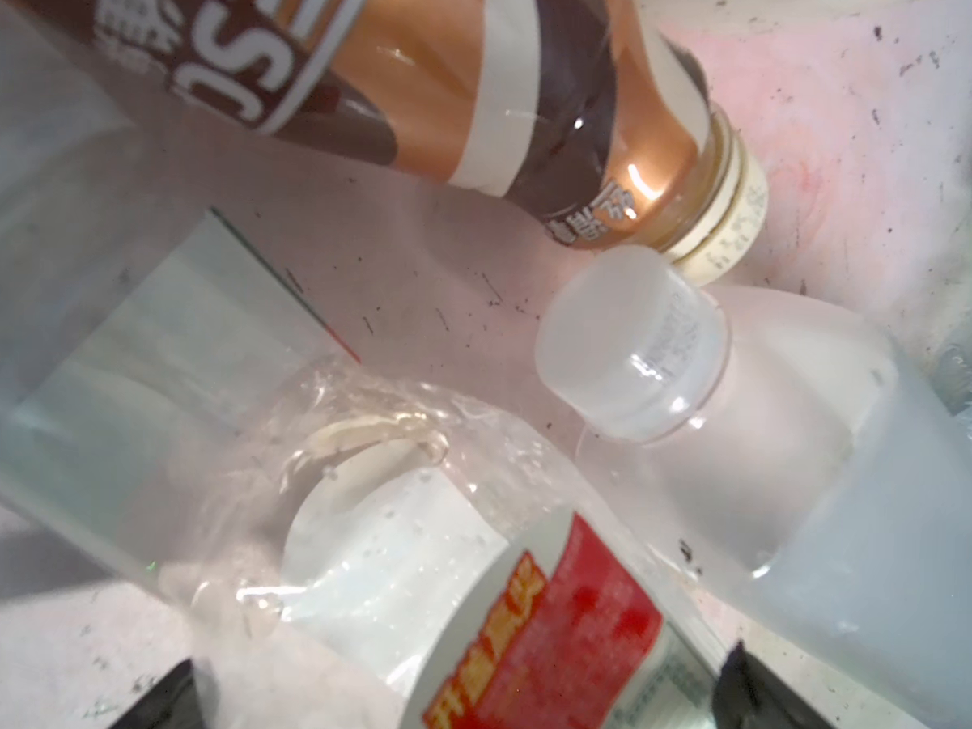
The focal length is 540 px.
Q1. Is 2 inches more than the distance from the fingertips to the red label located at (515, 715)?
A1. yes

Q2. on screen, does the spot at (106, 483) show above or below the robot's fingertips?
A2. above

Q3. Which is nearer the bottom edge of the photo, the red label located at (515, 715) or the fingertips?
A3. the red label located at (515, 715)

